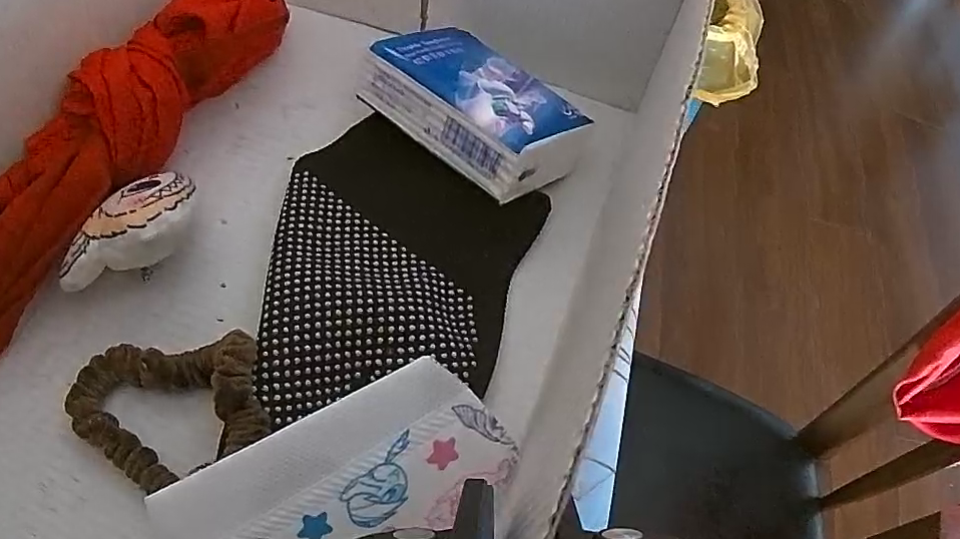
[request] Horizontally speaking, does the small white plush need to move left or right to be in the middle of the image?
[reply] Right
[request] Getting the tissue pack to the small white plush means moving it which way on screen, right or left?
[reply] Left
[request] To reach the knotted red cloth at (110, 123), which way would the black dotted sock need to slide across the image, right or left?
[reply] Left
[request] The small white plush is the target. Which way does the white cardboard box at (621, 294) have to move in the image to reach it, right or left?
[reply] Left
[request] Which side of the image would the black dotted sock move toward on its way to the brown scrunchie, the left or the right?
[reply] Left
